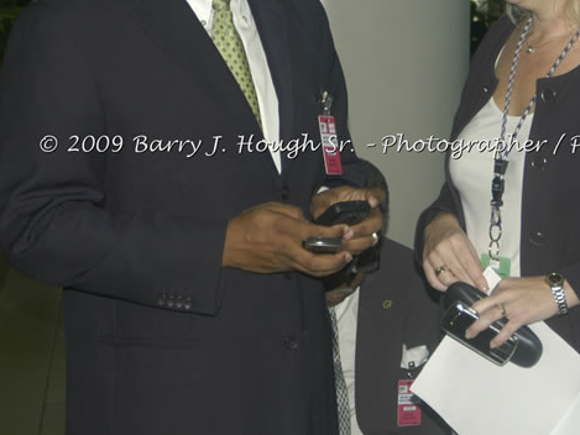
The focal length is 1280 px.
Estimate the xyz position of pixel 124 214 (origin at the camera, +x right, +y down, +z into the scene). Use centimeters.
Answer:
(-24, -1, 188)

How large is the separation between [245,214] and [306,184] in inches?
8.3

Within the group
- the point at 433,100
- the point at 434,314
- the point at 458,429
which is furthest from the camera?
the point at 433,100

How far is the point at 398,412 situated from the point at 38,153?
1.53m

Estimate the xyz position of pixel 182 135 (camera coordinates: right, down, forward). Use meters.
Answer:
(-0.16, -0.12, 1.90)

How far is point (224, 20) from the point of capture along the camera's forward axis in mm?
2047

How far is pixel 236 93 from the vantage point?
76.0 inches

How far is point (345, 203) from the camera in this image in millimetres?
1872

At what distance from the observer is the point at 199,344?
1.94 m

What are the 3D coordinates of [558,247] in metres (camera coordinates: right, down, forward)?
(0.44, 0.05, 2.06)

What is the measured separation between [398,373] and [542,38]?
45.0 inches

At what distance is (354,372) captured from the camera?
10.3ft

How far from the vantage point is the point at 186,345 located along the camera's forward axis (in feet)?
6.34

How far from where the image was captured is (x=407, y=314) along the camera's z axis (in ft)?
10.1

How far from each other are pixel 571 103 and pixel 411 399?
1.25m

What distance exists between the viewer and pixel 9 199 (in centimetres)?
186

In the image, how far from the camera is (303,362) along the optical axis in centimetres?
203

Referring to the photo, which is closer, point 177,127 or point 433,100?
point 177,127

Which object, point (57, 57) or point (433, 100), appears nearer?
point (57, 57)

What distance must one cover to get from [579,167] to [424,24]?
2400 millimetres

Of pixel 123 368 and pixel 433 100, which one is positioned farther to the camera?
pixel 433 100

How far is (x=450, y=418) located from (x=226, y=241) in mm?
571

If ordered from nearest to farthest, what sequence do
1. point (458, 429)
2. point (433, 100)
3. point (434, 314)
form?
point (458, 429), point (434, 314), point (433, 100)
